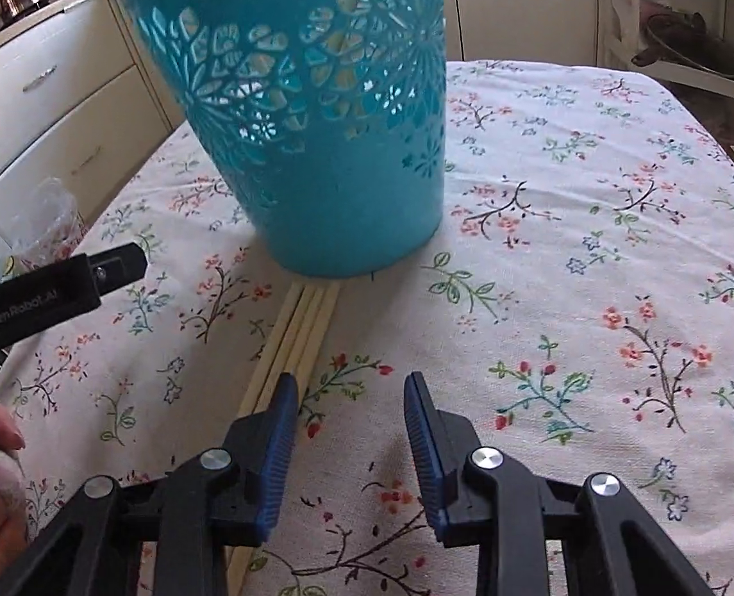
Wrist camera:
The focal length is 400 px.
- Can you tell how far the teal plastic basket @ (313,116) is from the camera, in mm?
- About 116 mm.
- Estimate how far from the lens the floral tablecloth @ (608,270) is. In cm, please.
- About 15.6 cm.
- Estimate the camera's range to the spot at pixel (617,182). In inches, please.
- About 7.5 in.
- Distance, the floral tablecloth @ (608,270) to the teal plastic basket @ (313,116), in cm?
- About 14.1 cm.
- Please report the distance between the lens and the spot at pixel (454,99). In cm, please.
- About 28.2 cm.
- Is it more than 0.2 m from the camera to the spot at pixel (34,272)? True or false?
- False.
